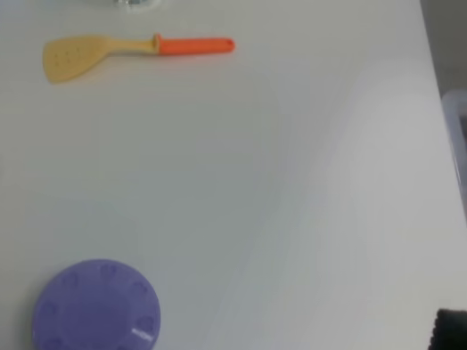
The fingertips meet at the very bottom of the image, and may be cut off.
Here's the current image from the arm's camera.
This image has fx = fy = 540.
Distance between end-effector fingertips and the purple-lidded jar in inches? A rough figure will do. 9 in.
